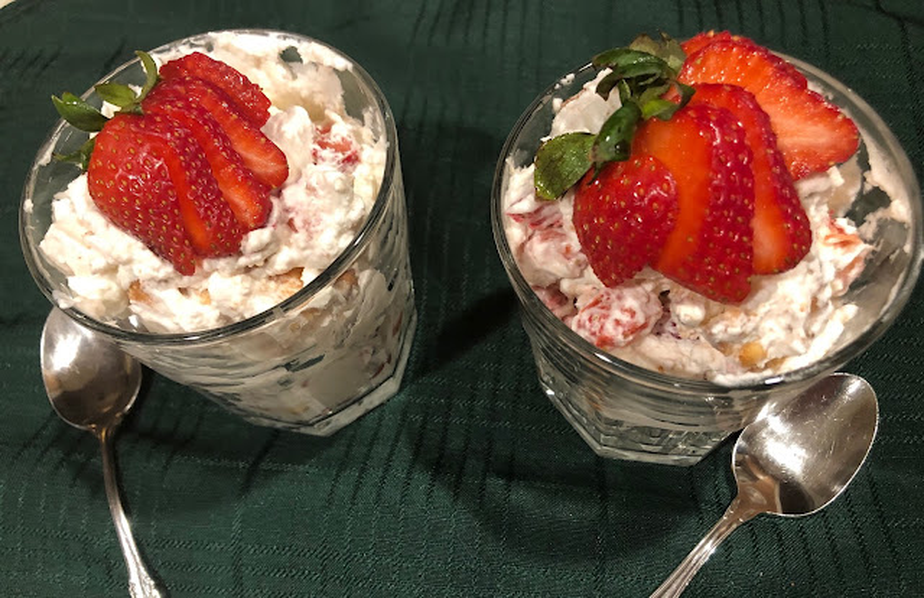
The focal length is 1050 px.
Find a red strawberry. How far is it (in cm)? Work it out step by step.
Location: (706, 200)
Edge pixels: (692, 106), (721, 301)
Size in pixels = √((721 − 692)² + (301 − 106)²) = 197 px
Physical size ≈ 3.8 cm
Depth = focal length × physical size / size in pixels = 1050 × 3.8 / 197 = 20.3 cm
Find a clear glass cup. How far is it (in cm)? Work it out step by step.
Location: (295, 334)
Edge pixels: (23, 189), (407, 351)
Size in pixels = √((407 − 23)² + (351 − 189)²) = 417 px
Physical size ≈ 9.9 cm
Depth = focal length × physical size / size in pixels = 1050 × 9.9 / 417 = 24.9 cm
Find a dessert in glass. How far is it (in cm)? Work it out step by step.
Location: (699, 239)
Edge pixels: (537, 363), (869, 109)
Size in pixels = √((869 − 537)² + (363 − 109)²) = 418 px
Physical size ≈ 8.6 cm
Depth = focal length × physical size / size in pixels = 1050 × 8.6 / 418 = 21.6 cm
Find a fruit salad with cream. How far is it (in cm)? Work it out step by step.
Location: (237, 224)
Edge pixels: (104, 83), (393, 395)
Size in pixels = √((393 − 104)² + (395 − 83)²) = 425 px
Physical size ≈ 9.4 cm
Depth = focal length × physical size / size in pixels = 1050 × 9.4 / 425 = 23.2 cm
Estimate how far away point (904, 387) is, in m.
0.262
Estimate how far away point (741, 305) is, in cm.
21.6
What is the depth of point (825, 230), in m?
0.221
